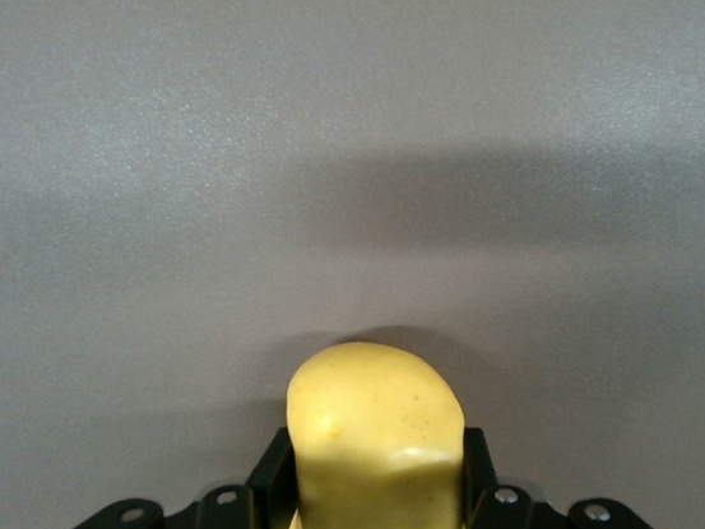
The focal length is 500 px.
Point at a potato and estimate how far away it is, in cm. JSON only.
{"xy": [372, 451], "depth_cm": 12.9}
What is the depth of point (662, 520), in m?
0.181
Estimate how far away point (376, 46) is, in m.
0.143
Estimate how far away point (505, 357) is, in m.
0.165
